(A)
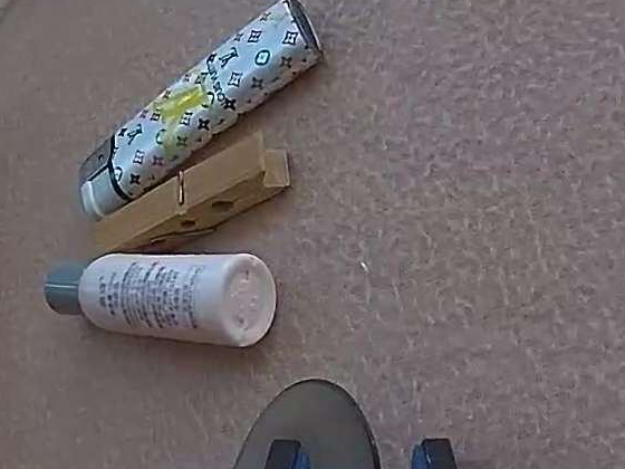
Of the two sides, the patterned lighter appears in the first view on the left.
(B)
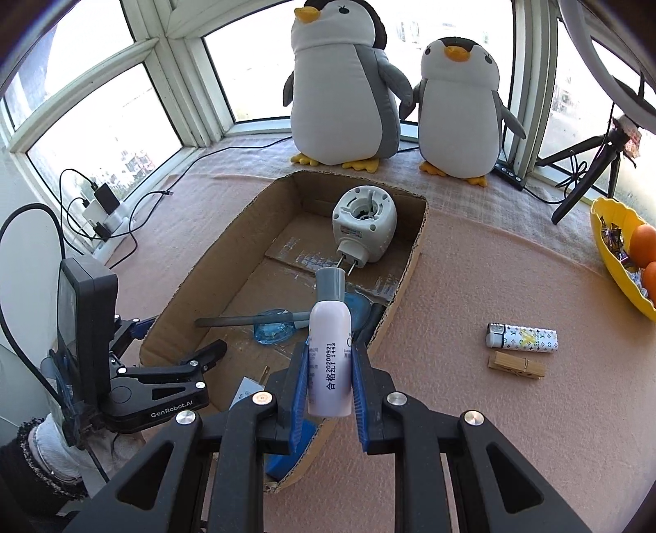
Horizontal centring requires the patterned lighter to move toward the left.
